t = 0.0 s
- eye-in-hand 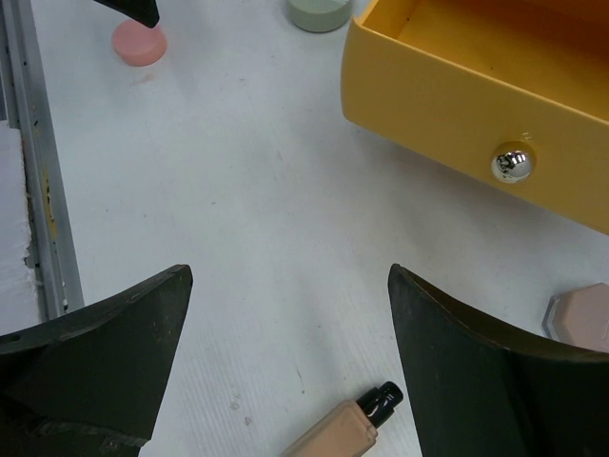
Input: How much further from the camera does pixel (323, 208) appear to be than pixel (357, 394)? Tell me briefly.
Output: Just about 5.4 cm.
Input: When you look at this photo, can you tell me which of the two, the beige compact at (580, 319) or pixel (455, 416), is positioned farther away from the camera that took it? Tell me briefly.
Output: The beige compact at (580, 319).
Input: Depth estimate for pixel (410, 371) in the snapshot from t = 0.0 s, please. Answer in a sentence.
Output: Pixel (410, 371) in the snapshot from t = 0.0 s sits about 12.3 cm away.
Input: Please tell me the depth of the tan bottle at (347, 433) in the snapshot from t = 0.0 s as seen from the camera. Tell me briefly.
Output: 25.6 cm.
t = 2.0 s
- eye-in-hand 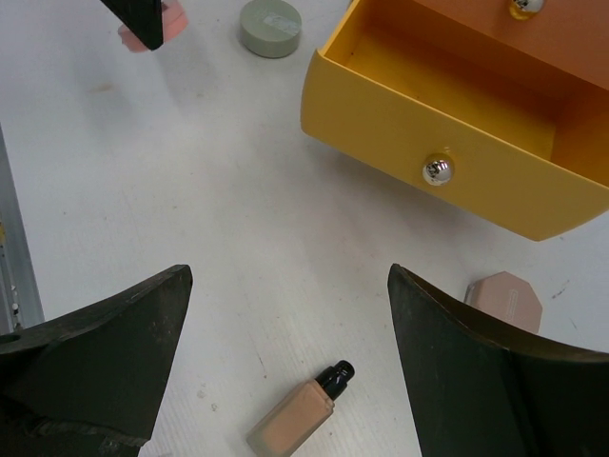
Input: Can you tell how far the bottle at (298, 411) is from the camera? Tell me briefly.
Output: Roughly 28.8 cm.
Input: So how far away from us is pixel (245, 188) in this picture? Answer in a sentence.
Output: The depth is 39.1 cm.
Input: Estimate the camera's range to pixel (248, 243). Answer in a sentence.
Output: I'd say 36.9 cm.
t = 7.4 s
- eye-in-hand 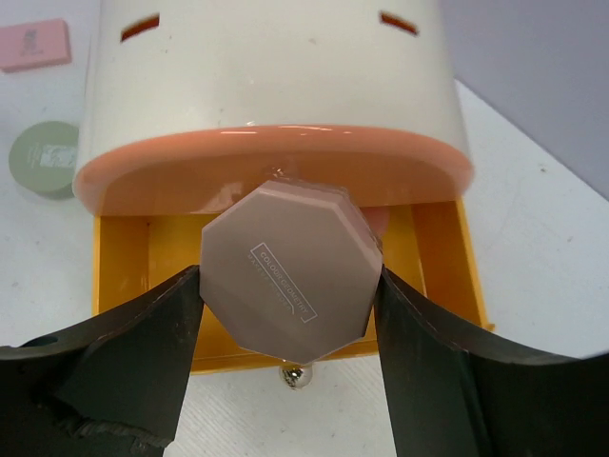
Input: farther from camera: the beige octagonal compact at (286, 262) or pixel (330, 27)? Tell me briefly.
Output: Pixel (330, 27).
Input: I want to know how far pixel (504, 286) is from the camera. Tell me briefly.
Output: About 38.5 cm.
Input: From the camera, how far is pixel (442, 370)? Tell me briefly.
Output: Depth: 7.4 cm.
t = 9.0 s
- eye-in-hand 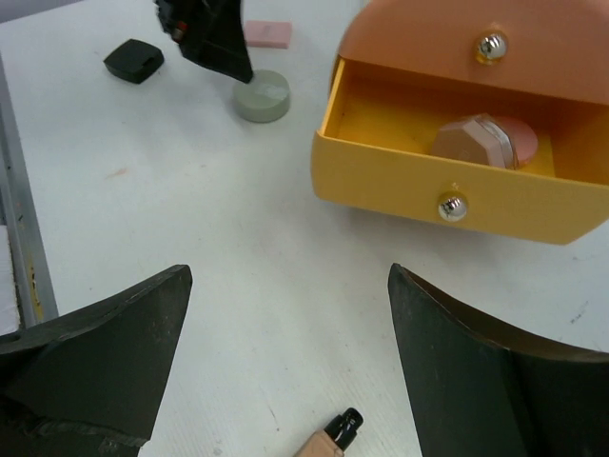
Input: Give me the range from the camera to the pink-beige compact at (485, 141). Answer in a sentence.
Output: That's 28.0 cm.
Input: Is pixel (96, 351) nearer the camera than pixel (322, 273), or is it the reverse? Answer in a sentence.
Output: That would be pixel (96, 351).
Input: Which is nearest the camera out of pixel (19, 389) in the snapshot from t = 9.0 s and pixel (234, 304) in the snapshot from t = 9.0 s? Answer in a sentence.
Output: Pretty sure it's pixel (19, 389) in the snapshot from t = 9.0 s.
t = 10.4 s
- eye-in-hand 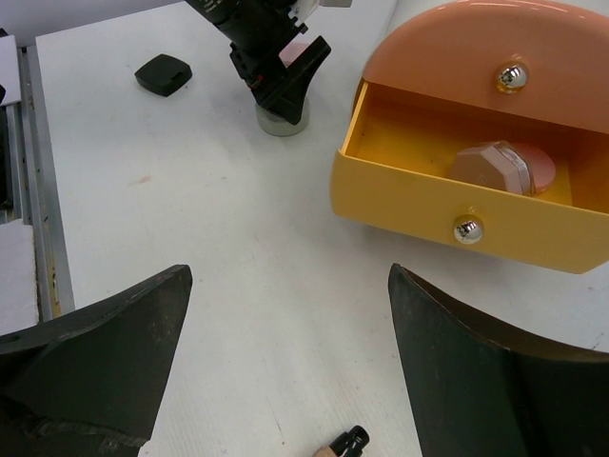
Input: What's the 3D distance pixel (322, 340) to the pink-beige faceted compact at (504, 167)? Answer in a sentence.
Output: It comes to 23.0 cm.
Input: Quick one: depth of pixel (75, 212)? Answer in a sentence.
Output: I'd estimate 46.2 cm.
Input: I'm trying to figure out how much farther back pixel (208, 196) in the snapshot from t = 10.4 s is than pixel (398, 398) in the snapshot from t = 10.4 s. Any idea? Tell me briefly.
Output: About 12.4 cm further away.
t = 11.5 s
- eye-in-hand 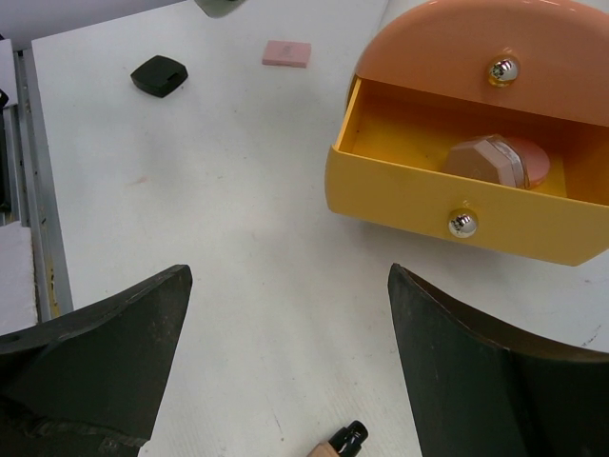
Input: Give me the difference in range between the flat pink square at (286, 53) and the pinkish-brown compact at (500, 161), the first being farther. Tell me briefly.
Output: Around 32.5 cm, I think.
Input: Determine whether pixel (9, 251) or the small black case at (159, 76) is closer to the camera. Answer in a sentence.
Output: The nearer one is pixel (9, 251).
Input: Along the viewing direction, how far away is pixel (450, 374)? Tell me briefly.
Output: 9.0 cm.
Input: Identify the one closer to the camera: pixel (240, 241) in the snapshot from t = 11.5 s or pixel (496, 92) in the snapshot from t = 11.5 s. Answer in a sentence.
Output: Pixel (496, 92) in the snapshot from t = 11.5 s is nearer.
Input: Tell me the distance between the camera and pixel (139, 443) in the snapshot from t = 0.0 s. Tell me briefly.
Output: Close to 10.6 cm.
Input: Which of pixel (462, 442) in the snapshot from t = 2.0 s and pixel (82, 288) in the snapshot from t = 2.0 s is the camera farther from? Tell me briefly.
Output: Pixel (82, 288) in the snapshot from t = 2.0 s, by depth.
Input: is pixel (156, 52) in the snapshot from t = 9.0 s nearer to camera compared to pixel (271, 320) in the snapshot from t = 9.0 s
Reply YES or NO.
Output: NO
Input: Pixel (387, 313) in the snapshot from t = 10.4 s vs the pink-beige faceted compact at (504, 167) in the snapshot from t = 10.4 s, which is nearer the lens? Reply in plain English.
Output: the pink-beige faceted compact at (504, 167) in the snapshot from t = 10.4 s
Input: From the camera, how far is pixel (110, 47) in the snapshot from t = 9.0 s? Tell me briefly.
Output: Close to 58.9 cm.
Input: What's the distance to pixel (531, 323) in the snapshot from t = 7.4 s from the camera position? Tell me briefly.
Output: Maybe 37.8 cm.
